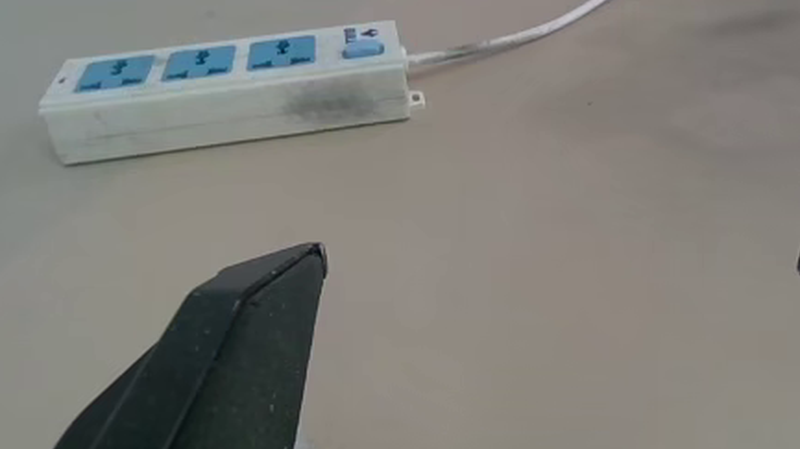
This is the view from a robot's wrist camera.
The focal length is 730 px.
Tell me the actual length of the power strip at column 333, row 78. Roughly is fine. 7 inches
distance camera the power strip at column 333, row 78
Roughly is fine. 14 inches
